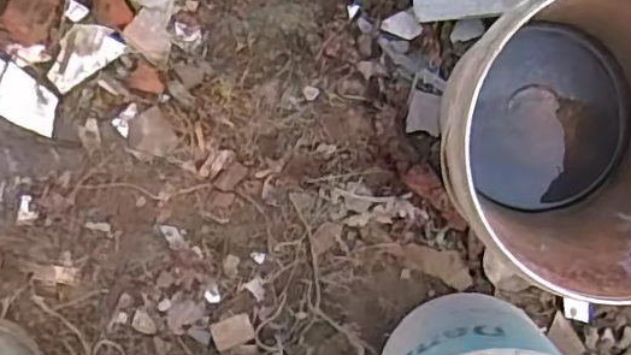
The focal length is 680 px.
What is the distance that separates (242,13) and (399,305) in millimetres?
473

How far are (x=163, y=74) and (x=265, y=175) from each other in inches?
7.90

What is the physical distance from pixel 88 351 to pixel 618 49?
84.1cm

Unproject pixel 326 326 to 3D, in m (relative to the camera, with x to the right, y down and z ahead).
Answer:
(0.020, 0.212, 0.989)

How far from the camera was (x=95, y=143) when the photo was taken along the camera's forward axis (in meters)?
1.00

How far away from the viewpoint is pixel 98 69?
995 mm

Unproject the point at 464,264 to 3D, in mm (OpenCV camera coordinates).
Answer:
(216, 124, 969)

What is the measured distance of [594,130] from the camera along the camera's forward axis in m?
0.92

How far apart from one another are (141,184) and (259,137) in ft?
0.59

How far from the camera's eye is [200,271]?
1.00 metres

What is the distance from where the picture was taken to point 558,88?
3.075 ft

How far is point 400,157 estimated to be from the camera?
0.95 m

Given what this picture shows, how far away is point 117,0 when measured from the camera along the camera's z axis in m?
0.98

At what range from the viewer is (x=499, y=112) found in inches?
36.77

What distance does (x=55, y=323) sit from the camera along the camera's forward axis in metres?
1.02

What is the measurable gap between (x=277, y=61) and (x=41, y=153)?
0.35m

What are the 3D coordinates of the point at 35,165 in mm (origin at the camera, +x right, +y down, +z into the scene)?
(-384, -18, 1014)
